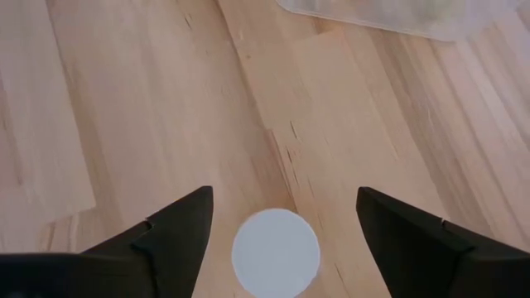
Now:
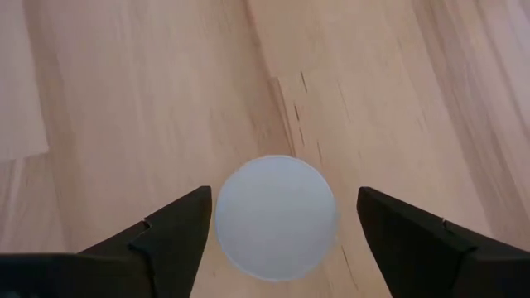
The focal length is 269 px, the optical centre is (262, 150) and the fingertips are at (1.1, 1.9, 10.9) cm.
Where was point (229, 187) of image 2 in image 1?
[243, 232]
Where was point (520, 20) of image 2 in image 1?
[471, 61]
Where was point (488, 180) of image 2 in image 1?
[453, 198]
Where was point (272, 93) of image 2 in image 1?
[268, 142]
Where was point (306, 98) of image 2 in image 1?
[297, 143]
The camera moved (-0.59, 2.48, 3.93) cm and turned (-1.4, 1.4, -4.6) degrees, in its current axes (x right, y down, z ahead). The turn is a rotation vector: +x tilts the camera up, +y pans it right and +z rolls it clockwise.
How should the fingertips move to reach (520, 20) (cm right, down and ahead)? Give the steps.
Same point in image 1: (471, 61)
Lens distortion: small
Corrected for the turn = (471, 61) rotated by (1.4, -1.4, 4.6) degrees = (469, 72)
Parallax in y = 72 - 20 = 52 px
Pixels from centre = 72 - 150 = -78 px
Depth = (focal length * move down - pixels from centre * move ahead) / parallax = (269 * 2.48 - (-78) * 3.93) / 52 = (667.12 - (-306.54)) / 52 = 973.66 / 52 = 18.7 cm
Right of the camera = (x - centre x) * depth / focal length = (520 - 262) * 18.7 / 269 = 17.9 cm
Down from the camera = (y - centre y) * depth / focal length = (20 - 150) * 18.7 / 269 = -9.0 cm
From the fingertips = (right, down, depth) - fingertips = (17.9, -9.0, 18.7) - (1.1, 1.9, 10.9) = (16.8, -10.9, 7.8) cm
Would the fingertips close on that exact spot? no
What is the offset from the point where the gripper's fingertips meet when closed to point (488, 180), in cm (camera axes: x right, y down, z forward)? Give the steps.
Same point in image 1: (453, 198)
Lens distortion: small
Corrected for the turn = (453, 198) rotated by (1.4, -1.4, 4.6) degrees = (438, 205)
Parallax in x = 438 - 488 = -50 px
Pixels from centre = 438 - 262 = 176 px
Depth = (focal length * move right - pixels from centre * move ahead) / parallax = (269 * (-0.59) - 176 * 3.93) / (-50) = (-158.71 - 691.68) / (-50) = -850.39 / (-50) = 17.0 cm
Right of the camera = (x - centre x) * depth / focal length = (488 - 262) * 17.0 / 269 = 14.3 cm
Down from the camera = (y - centre y) * depth / focal length = (180 - 150) * 17.0 / 269 = 1.9 cm
From the fingertips = (right, down, depth) - fingertips = (14.3, 1.9, 17.0) - (1.1, 1.9, 10.9) = (13.2, 0.0, 6.1) cm
Would the fingertips close on that exact spot? no
